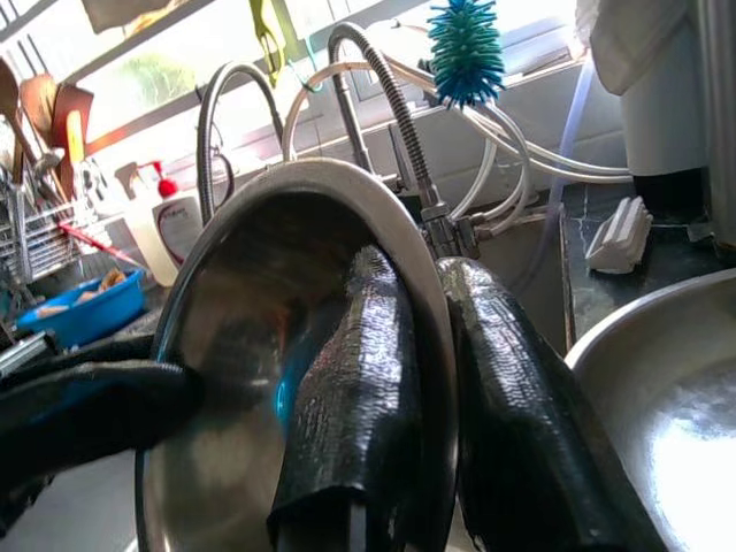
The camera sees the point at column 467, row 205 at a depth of 47.5 centimeters.
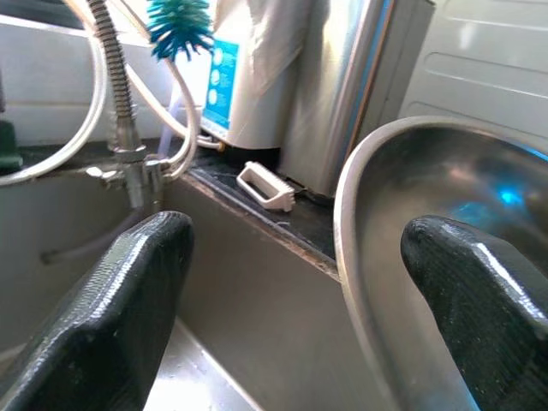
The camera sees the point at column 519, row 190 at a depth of 19.3 centimeters.
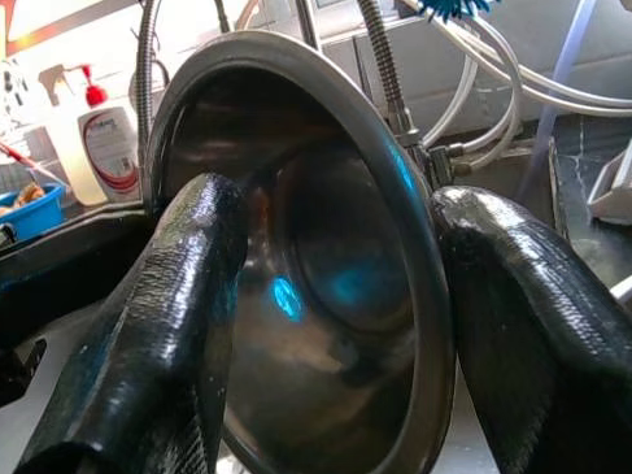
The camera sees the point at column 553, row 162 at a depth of 40.4 centimeters.
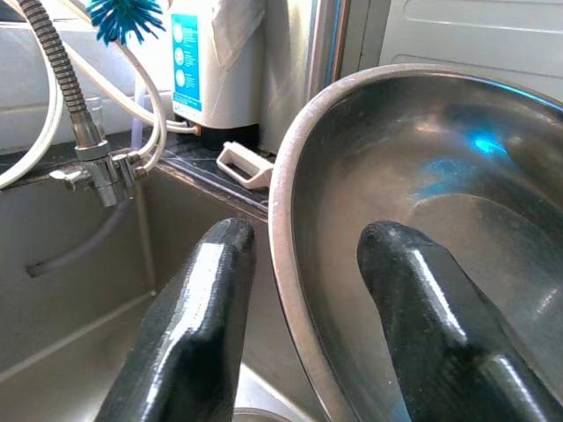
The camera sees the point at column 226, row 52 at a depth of 37.6 centimeters.
